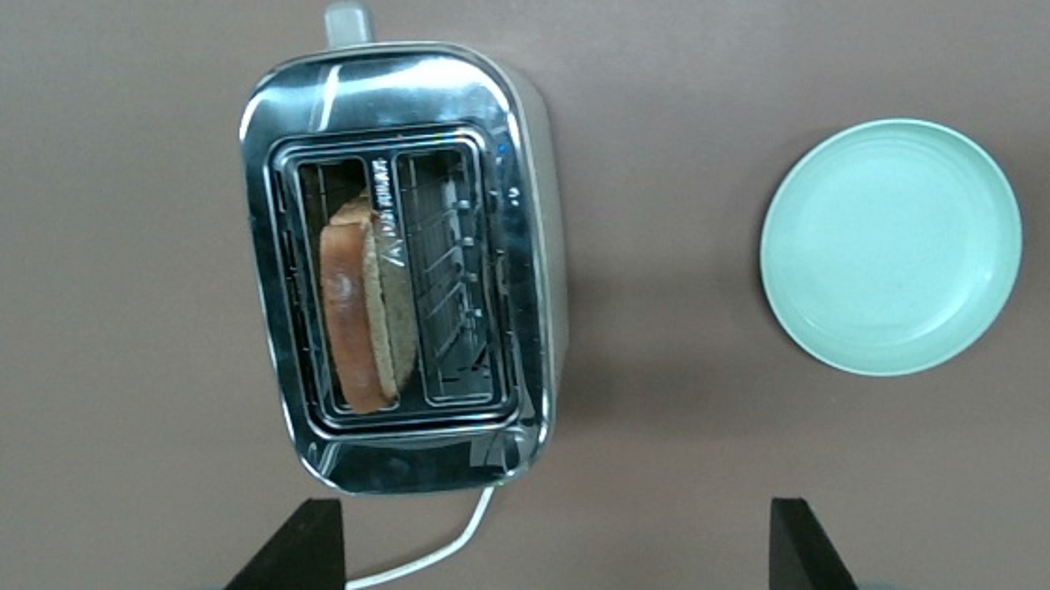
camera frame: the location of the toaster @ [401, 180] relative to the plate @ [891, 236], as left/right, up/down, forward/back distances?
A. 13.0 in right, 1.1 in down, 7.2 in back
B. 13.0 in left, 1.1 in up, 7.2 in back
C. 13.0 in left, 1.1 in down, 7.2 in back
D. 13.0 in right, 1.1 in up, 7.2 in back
B

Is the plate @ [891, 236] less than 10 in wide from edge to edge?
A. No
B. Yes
B

